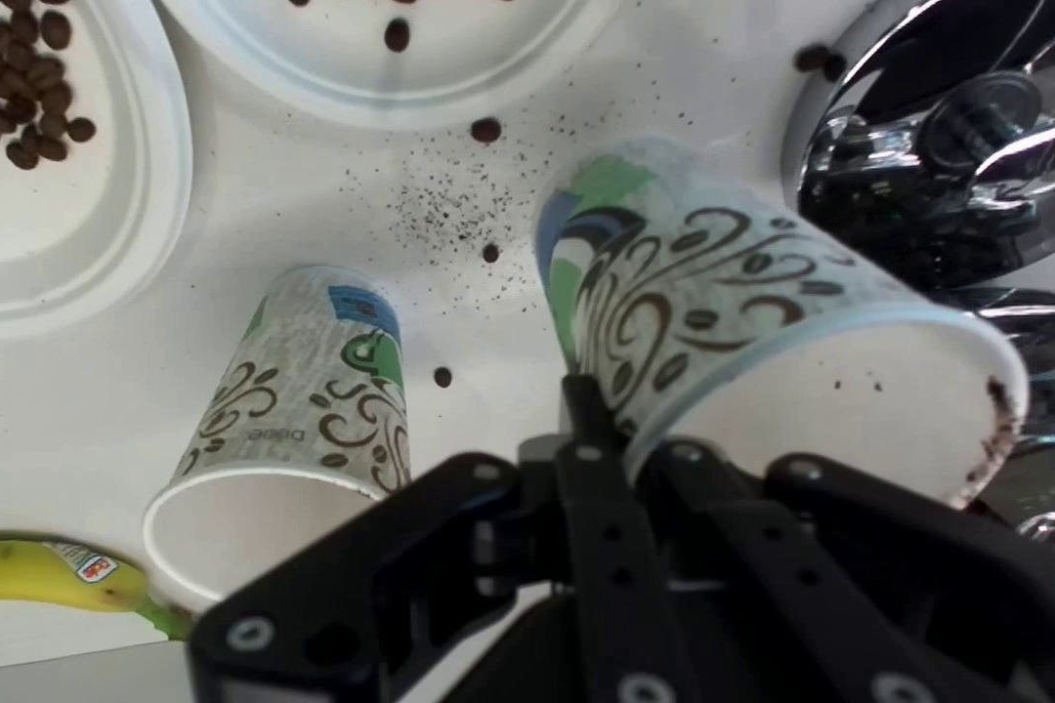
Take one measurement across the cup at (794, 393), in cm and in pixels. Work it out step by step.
Physical span ~ 12.0 cm
Opposite edges: (537, 245), (973, 496)
Span in pixels = sqrt((973 - 537)**2 + (496 - 245)**2) = 503 px
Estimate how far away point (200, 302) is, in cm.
30.2
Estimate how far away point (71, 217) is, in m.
0.273
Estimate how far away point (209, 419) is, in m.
0.233
